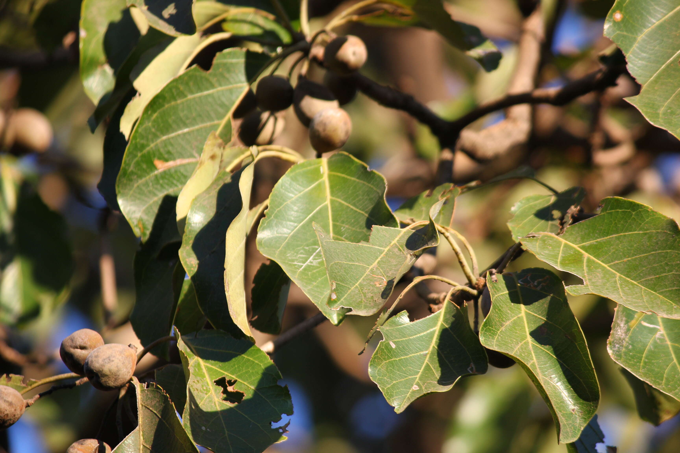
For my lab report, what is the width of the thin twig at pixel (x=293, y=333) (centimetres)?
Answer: 0.5 centimetres or so.
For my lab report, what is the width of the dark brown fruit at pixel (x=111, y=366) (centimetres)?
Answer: 2.3 centimetres or so.
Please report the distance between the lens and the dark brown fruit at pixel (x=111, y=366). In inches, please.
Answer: Maybe 13.2 inches.
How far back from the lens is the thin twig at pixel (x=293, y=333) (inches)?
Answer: Its depth is about 15.2 inches.
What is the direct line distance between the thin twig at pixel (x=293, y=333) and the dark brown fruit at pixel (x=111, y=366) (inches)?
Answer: roughly 3.5 inches
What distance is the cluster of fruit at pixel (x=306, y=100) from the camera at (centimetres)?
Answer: Its depth is about 42.5 centimetres.
